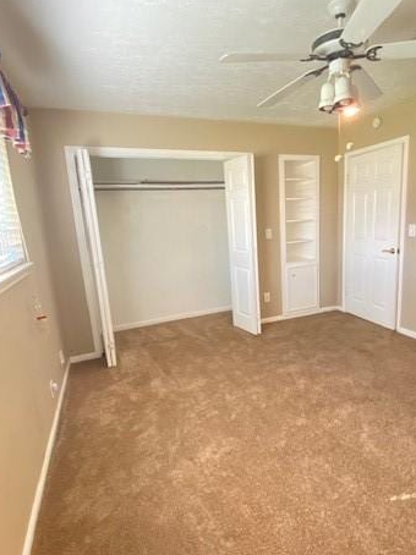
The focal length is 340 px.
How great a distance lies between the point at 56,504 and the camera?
1.81m

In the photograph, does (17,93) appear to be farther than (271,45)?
Yes

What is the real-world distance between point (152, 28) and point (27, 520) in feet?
8.56

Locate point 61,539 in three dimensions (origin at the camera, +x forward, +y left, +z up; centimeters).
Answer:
(160, 66, -120)

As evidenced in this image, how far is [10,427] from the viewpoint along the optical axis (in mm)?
1592

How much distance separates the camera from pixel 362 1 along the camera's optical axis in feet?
4.02

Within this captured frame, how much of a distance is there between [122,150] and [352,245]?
2.96 meters

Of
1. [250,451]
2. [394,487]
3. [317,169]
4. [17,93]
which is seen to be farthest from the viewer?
[317,169]

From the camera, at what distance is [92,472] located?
202 cm

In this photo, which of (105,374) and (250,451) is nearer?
(250,451)

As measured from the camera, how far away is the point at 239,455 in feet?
6.61

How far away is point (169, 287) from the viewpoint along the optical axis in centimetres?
470

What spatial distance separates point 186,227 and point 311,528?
12.3 feet

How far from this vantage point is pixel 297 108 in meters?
3.41

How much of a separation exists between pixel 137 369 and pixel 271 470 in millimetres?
1782

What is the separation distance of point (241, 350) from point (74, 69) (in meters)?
2.80

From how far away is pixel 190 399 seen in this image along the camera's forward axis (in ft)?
8.88

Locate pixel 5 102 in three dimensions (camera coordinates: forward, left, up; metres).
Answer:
(1.55, 0.86, 0.76)

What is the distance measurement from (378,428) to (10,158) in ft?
10.0

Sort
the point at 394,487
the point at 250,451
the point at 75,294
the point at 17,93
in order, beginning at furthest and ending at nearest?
the point at 75,294
the point at 17,93
the point at 250,451
the point at 394,487

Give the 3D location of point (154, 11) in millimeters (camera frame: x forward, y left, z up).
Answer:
(1822, 270, 1397)

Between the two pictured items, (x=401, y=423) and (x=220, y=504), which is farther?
(x=401, y=423)

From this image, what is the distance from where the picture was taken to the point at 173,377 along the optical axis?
310 centimetres
